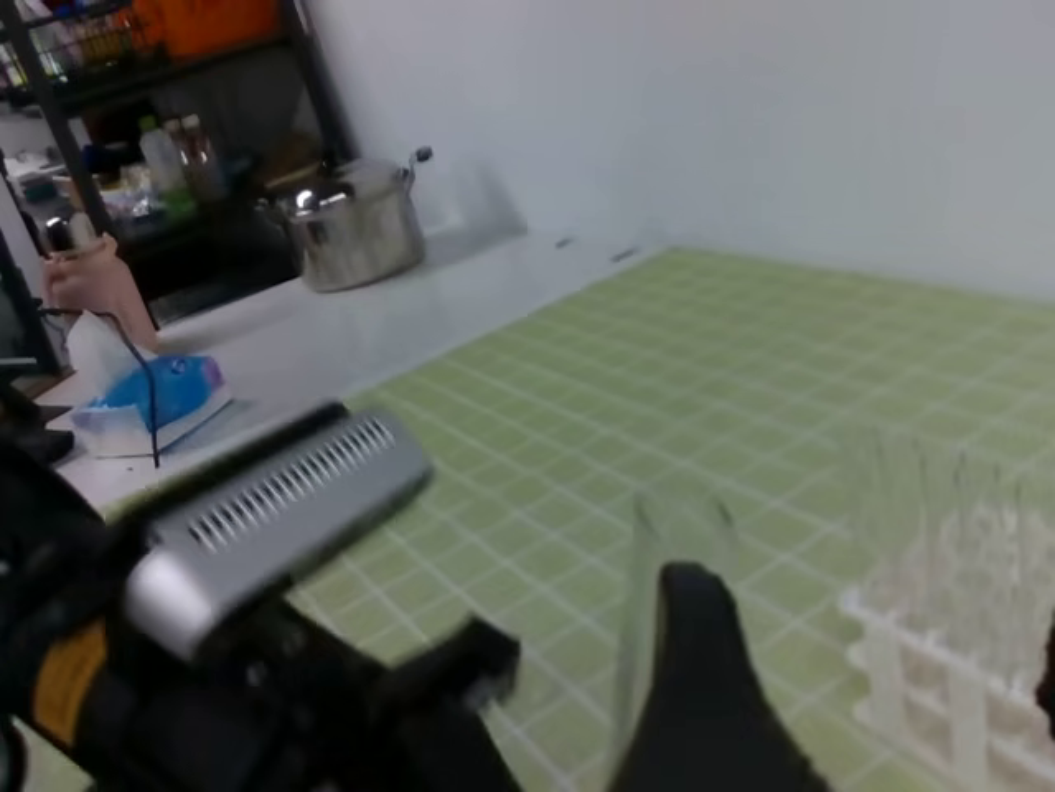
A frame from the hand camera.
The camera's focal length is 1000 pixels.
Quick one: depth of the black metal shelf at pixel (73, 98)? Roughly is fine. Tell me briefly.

The black metal shelf at pixel (73, 98) sits 186cm from the camera.

